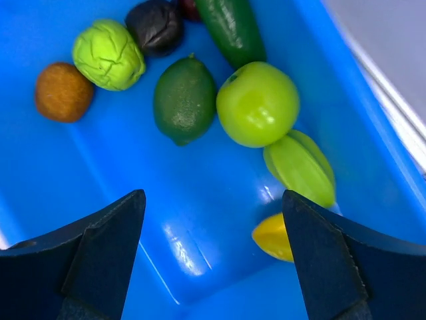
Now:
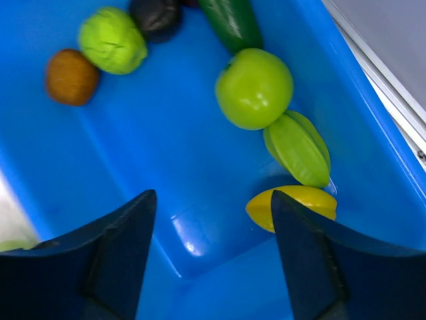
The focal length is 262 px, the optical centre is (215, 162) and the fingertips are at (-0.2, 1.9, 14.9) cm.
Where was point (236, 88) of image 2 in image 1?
[240, 103]
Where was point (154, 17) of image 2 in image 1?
[153, 32]
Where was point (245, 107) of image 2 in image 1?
[248, 124]
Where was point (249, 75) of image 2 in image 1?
[253, 89]
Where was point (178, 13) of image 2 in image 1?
[179, 27]
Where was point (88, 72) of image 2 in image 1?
[82, 87]
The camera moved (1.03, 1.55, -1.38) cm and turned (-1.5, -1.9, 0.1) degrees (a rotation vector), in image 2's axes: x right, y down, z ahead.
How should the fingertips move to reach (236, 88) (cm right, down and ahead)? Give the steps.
Match in image 1: (240, 103)
Lens distortion: small
Without the rotation = (240, 103) rotated by (1.5, 1.9, -0.1) degrees = (249, 95)
Shift in x = 249 - 236 = 13 px
Pixels from centre = 249 - 215 = 34 px
Depth = (focal length * move right - pixels from centre * move ahead) / shift = (262 * 1.03 - 34 * (-1.38)) / 13 = (269.86 - (-46.92)) / 13 = 316.78 / 13 = 24.4 cm
Right of the camera = (x - centre x) * depth / focal length = (236 - 215) * 24.4 / 262 = 2.0 cm
Down from the camera = (y - centre y) * depth / focal length = (88 - 162) * 24.4 / 262 = -6.9 cm
Offset = (right, down, depth) - fingertips = (2.0, -6.9, 24.4) - (-0.2, 1.9, 14.9) = (2.2, -8.8, 9.5) cm
Would the fingertips close on that exact spot? no
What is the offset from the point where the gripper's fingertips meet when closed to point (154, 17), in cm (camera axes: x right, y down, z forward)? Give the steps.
Match in image 1: (153, 32)
Lens distortion: small
Without the rotation = (153, 32) rotated by (1.5, 1.9, -0.1) degrees = (161, 24)
Shift in x = 161 - 154 = 7 px, too small to triangulate
Depth: about 27.6 cm
Right of the camera: about -6.6 cm
Down from the camera: about -15.6 cm
Offset = (right, down, depth) - fingertips = (-6.6, -15.6, 27.6) - (-0.2, 1.9, 14.9) = (-6.4, -17.5, 12.7) cm
Would the fingertips close on that exact spot? no
